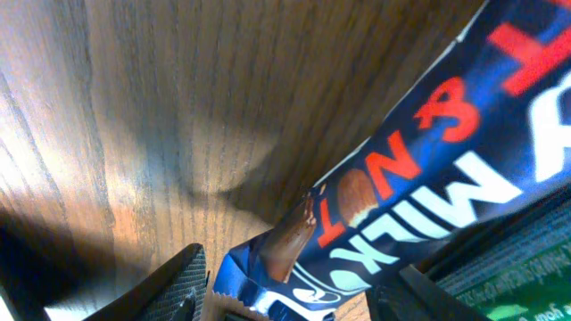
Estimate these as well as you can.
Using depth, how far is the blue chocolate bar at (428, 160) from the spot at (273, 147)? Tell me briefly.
4.4 cm or so.
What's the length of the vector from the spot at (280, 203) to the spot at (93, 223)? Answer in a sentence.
My estimate is 10.3 cm.
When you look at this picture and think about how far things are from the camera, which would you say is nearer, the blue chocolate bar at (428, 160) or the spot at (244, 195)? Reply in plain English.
The blue chocolate bar at (428, 160), by the look of it.
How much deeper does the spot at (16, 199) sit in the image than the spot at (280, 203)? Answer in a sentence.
The gap is 5.0 cm.
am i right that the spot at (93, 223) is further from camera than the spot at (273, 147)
yes
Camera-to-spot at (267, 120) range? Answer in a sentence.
The depth is 7.5 cm.
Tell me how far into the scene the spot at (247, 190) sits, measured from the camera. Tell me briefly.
About 9.5 cm.
